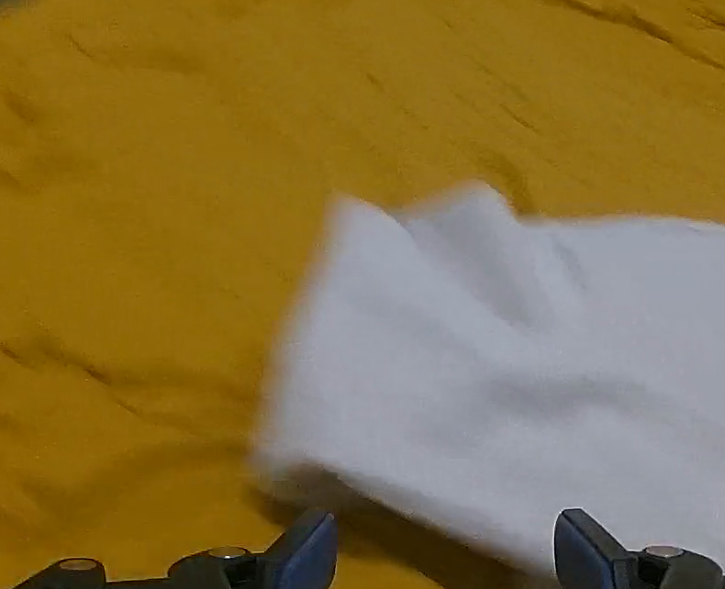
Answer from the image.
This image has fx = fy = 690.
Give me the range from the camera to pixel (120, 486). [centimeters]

23.7 centimeters

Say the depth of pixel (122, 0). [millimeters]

626 millimeters

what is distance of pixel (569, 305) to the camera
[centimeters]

35.9 centimeters

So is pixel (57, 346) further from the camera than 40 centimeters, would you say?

no

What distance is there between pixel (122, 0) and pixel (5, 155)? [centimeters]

31.1 centimeters

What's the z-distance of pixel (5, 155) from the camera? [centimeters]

39.4 centimeters

